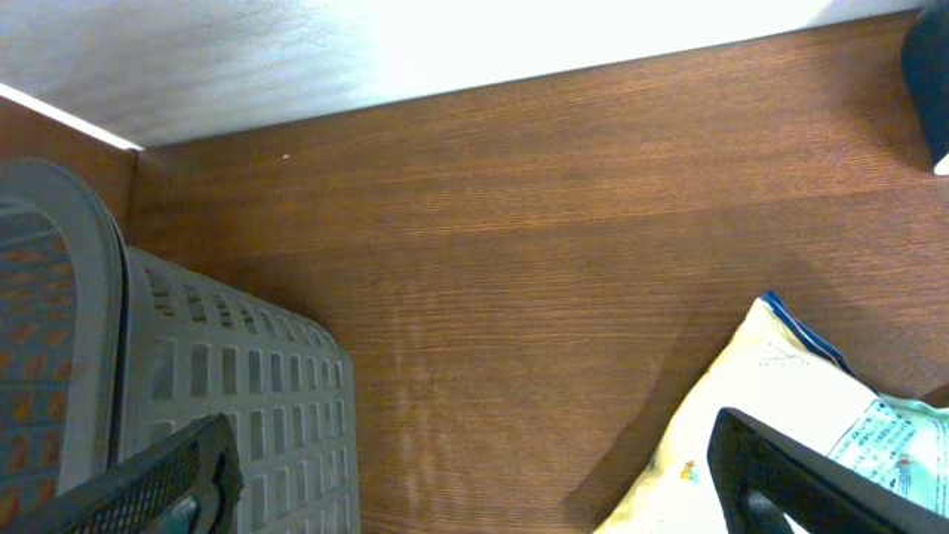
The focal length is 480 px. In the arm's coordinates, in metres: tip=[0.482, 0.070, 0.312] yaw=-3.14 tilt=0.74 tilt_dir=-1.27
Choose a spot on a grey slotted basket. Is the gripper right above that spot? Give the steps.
Grey slotted basket: at (229, 355)
Where the gripper would land: (574, 401)
Gap right in the image ~ -0.189 m
Gap up in the image ~ 0.026 m
Image right, in the arm's axes = (cos(yaw), sin(yaw)) = (cos(-3.14), sin(-3.14)) = (-1.000, -0.002)
Image up, in the arm's axes = (-sin(yaw), cos(yaw)) = (0.002, -1.000)
Move = gap right * image right + gap up * image up = -0.189 * (-1.000, -0.002) + 0.026 * (0.002, -1.000) = (0.189, -0.026) m
Goal = tip + move = (0.482, 0.070) + (0.189, -0.026) = (0.671, 0.044) m
Length of the move = sqrt(0.189**2 + (-0.026)**2) = 0.191 m
Lined up (within 0.02 m)? 0.191 >= 0.02, so no
